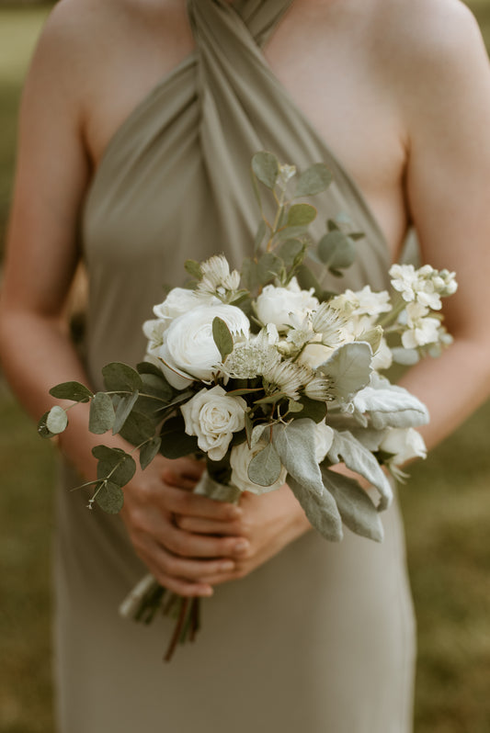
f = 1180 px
> Can you estimate how long the white ranunculus at (198, 342) is?
7.6 centimeters
> Tell me how wide the lamb's ear leaf at (354, 505) is.
2.8 centimeters
